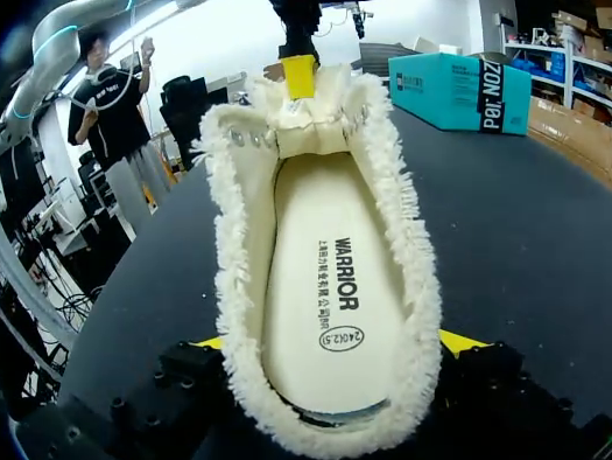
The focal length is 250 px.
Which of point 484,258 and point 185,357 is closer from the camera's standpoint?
point 185,357

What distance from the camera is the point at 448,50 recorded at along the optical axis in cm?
200.6

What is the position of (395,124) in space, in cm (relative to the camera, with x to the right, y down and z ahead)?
(16.7, -20.6, 41.7)

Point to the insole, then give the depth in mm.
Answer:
(323,280), 105 mm

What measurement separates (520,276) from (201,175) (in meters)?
0.416

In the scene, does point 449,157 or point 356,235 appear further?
point 449,157

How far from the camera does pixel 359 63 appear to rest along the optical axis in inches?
97.03

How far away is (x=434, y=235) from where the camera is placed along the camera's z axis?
159 mm

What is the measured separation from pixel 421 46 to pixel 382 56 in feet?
1.746

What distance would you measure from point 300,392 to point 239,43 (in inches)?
134.58

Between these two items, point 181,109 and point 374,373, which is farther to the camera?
point 181,109

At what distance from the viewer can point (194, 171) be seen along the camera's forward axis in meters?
0.401

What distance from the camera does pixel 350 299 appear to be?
0.313 feet

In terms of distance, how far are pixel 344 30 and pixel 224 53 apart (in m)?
1.517

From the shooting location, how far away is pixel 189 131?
1673 mm

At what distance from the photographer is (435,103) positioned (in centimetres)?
35.2

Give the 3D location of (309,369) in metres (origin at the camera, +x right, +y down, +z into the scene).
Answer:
(0.000, 0.050, 0.078)

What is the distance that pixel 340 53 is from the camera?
242.1 cm
